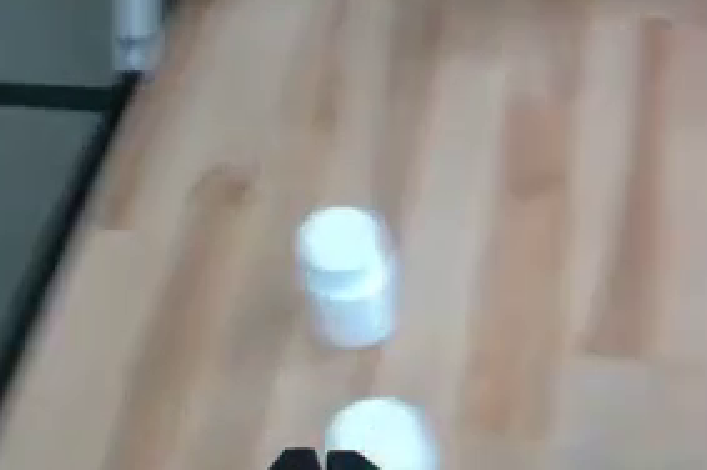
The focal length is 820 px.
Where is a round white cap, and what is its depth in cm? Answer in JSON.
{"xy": [341, 233], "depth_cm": 36.6}
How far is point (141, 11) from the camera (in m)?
0.537
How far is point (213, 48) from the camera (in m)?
0.540
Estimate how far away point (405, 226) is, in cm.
44.5
